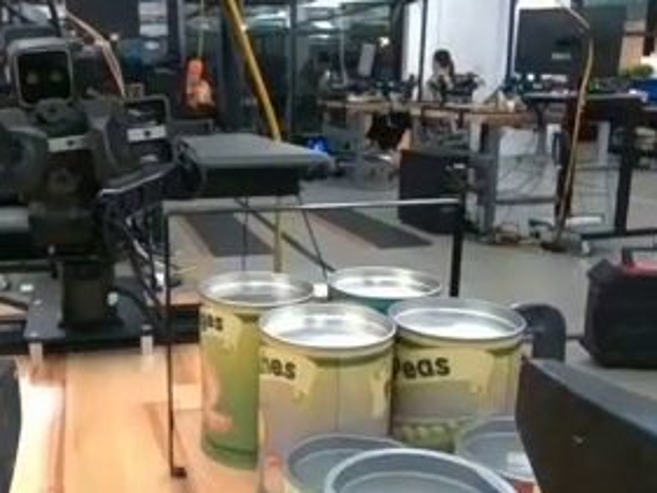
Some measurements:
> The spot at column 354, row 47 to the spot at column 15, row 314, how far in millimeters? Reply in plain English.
The real-world distance between the spot at column 354, row 47 and the spot at column 15, row 314 is approximately 4776 mm.
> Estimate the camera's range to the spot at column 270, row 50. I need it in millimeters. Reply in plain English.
The range from the camera to the spot at column 270, row 50 is 5173 mm.
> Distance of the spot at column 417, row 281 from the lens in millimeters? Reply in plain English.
From where the picture was taken, the spot at column 417, row 281 is about 463 mm away.
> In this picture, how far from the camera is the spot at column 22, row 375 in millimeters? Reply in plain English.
The spot at column 22, row 375 is at a depth of 650 mm.
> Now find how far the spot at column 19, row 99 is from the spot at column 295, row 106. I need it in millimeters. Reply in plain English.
The distance of the spot at column 295, row 106 from the spot at column 19, row 99 is about 4716 mm.
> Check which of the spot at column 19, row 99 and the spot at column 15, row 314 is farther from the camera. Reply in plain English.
Between the spot at column 19, row 99 and the spot at column 15, row 314, the more distant from the lens is the spot at column 15, row 314.
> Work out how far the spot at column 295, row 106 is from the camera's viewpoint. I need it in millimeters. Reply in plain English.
The spot at column 295, row 106 appears at a camera distance of 5206 mm.
